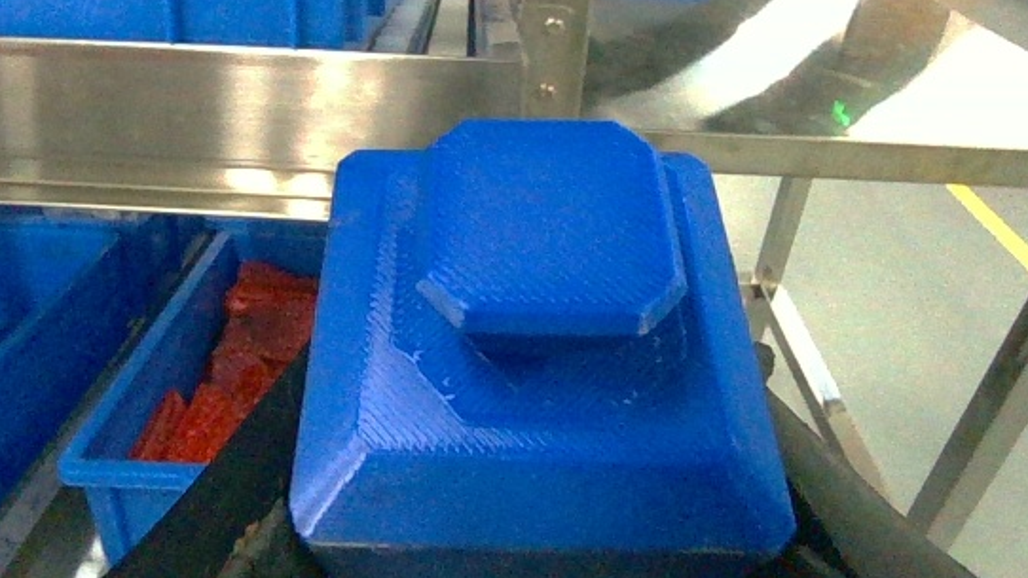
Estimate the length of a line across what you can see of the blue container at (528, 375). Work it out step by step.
True size ≈ 4.0 cm
Endpoints: (308, 375), (759, 375)
Apparent size = 759 − 308 = 451 px
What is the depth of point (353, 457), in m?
0.06
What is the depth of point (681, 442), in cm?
6.1
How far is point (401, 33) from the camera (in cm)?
60.8
